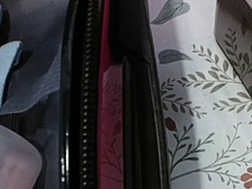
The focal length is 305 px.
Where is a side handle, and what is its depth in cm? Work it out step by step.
Location: (142, 140)
Opposite edges: (124, 157), (166, 155)
Apparent size = √((166 − 124)² + (157 − 155)²) = 42 px
True size ≈ 1.7 cm
Distance = focal length × true size ÷ apparent size = 305 × 1.7 ÷ 42 = 12.3 cm
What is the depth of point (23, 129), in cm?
16.7
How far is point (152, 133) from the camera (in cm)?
11.7
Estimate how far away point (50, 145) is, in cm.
16.2
